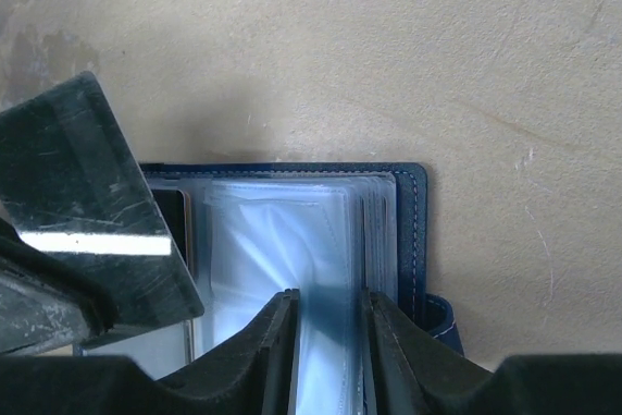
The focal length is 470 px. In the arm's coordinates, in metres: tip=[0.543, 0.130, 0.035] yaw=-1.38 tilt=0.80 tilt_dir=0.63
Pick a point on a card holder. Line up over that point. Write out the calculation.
Card holder: pixel (412, 245)
Where the gripper would land: (330, 311)
Gap right in the picture ~ 0.021 m
Gap up in the picture ~ 0.019 m
Picture right, in the arm's axes = (cos(yaw), sin(yaw)) = (cos(-1.38), sin(-1.38)) = (0.190, -0.982)
Picture up, in the arm's axes = (-sin(yaw), cos(yaw)) = (0.982, 0.190)
Move = gap right * picture right + gap up * picture up = 0.021 * (0.190, -0.982) + 0.019 * (0.982, 0.190) = (0.023, -0.017) m
Goal = tip + move = (0.543, 0.130) + (0.023, -0.017) = (0.566, 0.113) m
Distance to move = sqrt(0.023**2 + (-0.017)**2) = 0.029 m
Lined up before the move (within 0.02 m)? 0.029 >= 0.02, so no
